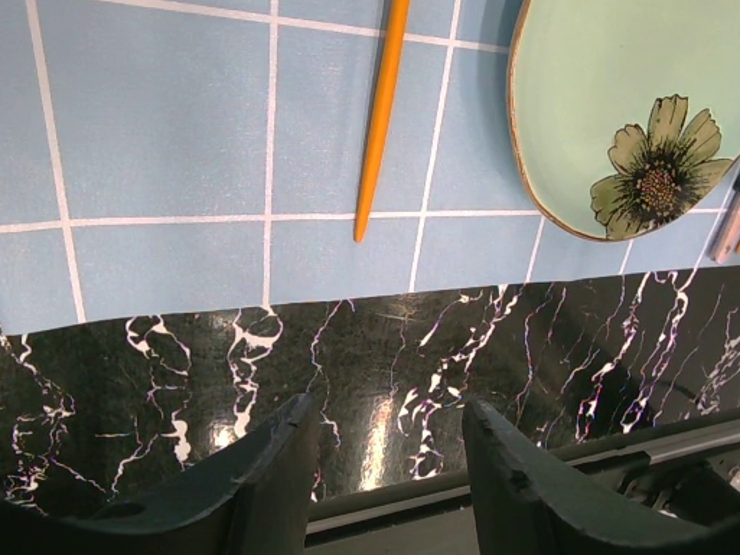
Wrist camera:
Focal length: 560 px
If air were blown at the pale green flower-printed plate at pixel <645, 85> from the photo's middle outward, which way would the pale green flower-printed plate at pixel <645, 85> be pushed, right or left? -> Right
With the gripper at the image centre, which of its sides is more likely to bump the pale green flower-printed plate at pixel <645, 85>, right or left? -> Right
